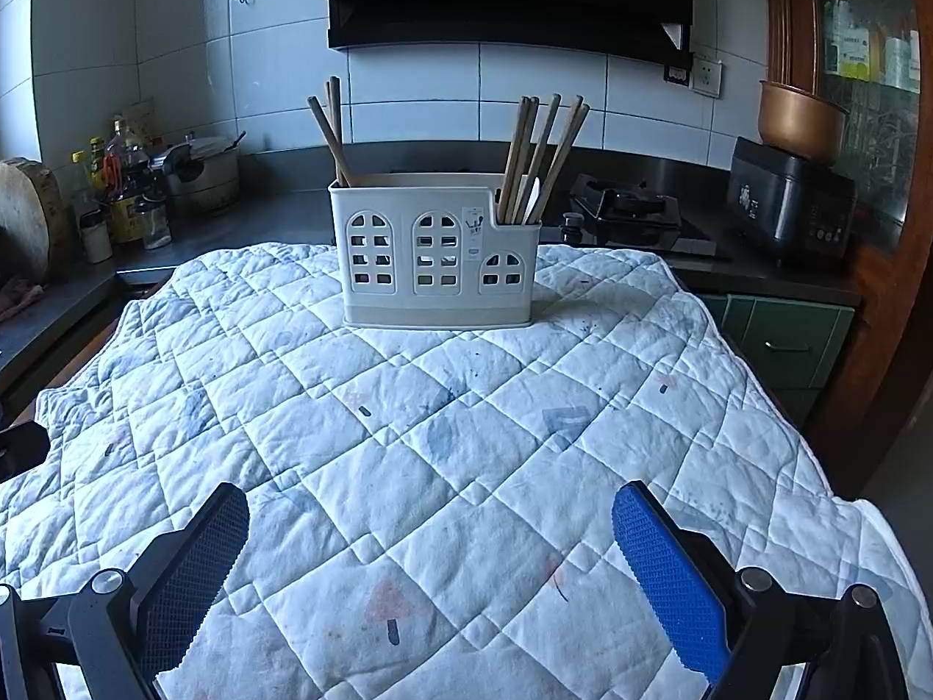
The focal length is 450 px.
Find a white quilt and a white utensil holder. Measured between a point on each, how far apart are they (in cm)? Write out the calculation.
White quilt: at (430, 627), depth ≈ 20.3 cm
White utensil holder: at (426, 256), depth ≈ 41.5 cm
Difference across the image ≈ 23.4 cm
Depth difference = 41.5 - 20.3 = 21.2 cm
Straight-line distance = √(difference across the image² + depth difference²) = √(23.4² + 21.2²) = 31.6 cm
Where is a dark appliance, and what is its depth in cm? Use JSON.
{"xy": [794, 206], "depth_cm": 64.2}
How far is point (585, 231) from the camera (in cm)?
80.3
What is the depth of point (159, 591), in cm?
6.2
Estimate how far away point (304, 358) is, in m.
0.411
